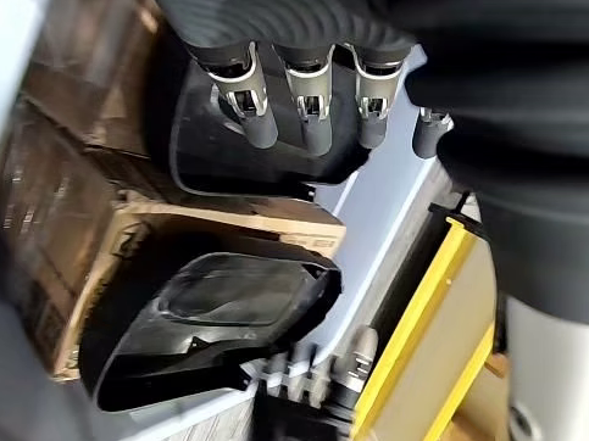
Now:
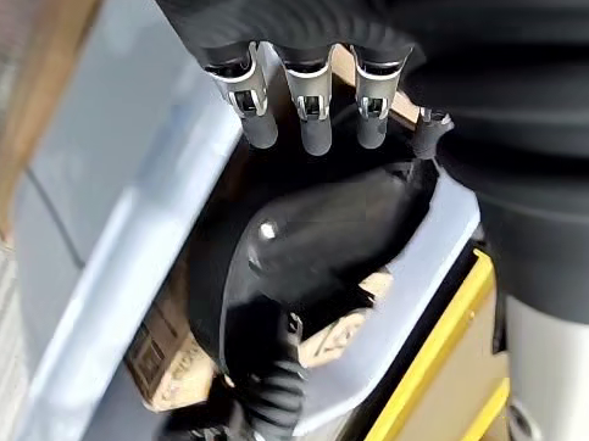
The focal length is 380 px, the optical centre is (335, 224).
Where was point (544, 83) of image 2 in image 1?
on the gripper
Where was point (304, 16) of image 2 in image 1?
on the gripper
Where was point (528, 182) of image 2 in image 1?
on the gripper
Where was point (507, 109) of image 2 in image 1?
on the gripper
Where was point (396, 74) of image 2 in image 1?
on the gripper
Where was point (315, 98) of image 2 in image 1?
on the gripper
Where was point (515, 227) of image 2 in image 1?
on the gripper
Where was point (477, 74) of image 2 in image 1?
on the gripper
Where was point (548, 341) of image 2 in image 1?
on the gripper
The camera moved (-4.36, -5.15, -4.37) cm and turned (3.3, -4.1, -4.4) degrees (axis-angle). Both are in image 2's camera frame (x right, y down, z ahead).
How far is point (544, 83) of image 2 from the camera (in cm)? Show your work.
Same point in image 1: it moves with the camera, so can't triangulate
Depth ~ 4.7 cm
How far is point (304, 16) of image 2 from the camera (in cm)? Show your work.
Same point in image 1: it moves with the camera, so can't triangulate
Depth ~ 8.0 cm
